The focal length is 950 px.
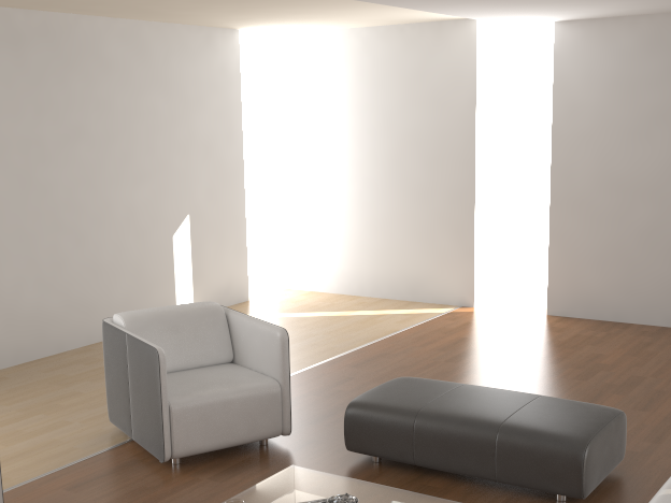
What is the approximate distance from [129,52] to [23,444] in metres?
3.76

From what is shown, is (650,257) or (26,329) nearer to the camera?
(26,329)

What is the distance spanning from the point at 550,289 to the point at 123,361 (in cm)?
449

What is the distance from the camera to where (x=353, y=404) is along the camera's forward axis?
4.92 meters

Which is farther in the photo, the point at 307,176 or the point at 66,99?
the point at 307,176

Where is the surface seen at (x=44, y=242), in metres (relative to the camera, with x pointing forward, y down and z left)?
(7.24, -0.07, 2.22)

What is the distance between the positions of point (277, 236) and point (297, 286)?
0.56 m

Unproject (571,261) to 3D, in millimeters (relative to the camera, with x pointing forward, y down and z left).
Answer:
(8322, 92, -2044)

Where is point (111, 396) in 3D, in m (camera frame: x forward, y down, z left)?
(5.42, 0.83, 1.29)

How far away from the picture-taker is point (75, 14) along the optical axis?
291 inches

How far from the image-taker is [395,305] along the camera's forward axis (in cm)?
904

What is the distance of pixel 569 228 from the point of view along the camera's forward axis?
8296mm

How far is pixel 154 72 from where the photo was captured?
8.15m

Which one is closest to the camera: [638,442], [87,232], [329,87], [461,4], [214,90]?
[638,442]

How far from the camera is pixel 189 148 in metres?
8.57

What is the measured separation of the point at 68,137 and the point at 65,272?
105 centimetres

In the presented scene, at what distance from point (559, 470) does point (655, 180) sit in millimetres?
4205

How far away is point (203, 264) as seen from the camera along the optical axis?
28.9ft

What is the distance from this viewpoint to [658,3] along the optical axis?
695cm

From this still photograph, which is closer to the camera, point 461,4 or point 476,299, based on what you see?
point 461,4

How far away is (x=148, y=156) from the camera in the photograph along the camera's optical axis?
814 centimetres

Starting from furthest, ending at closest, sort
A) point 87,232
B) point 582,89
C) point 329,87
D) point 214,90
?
point 329,87
point 214,90
point 582,89
point 87,232

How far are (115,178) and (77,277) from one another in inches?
34.9
